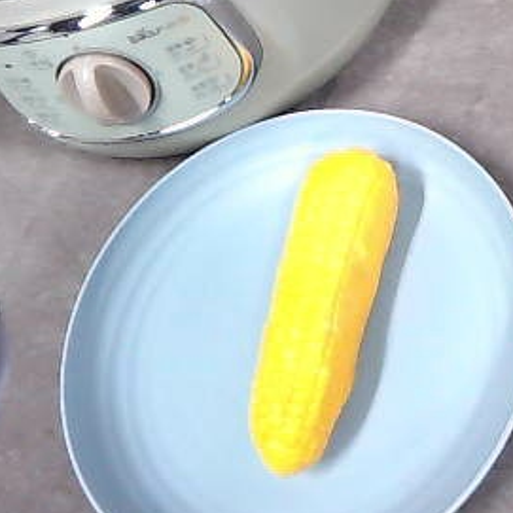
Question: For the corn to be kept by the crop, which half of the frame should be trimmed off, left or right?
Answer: Left

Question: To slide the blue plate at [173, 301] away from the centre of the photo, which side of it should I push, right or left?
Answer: Right

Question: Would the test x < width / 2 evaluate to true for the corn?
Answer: No

